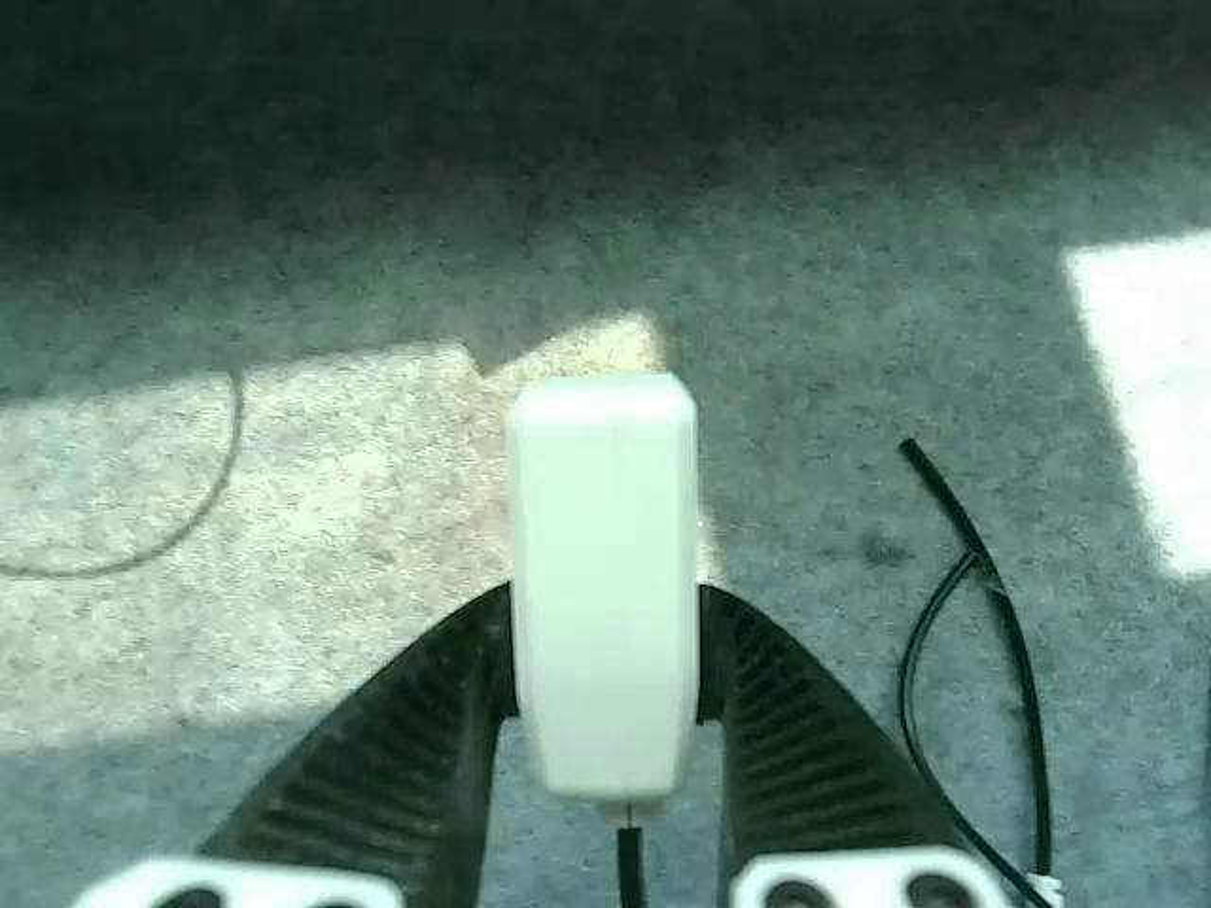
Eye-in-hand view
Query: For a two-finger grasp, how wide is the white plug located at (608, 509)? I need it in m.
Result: I'd put it at 0.023 metres.
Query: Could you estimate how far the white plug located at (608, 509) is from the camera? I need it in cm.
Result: Maybe 10.8 centimetres.
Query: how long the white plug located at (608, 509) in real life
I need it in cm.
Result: 5.6 centimetres, roughly.
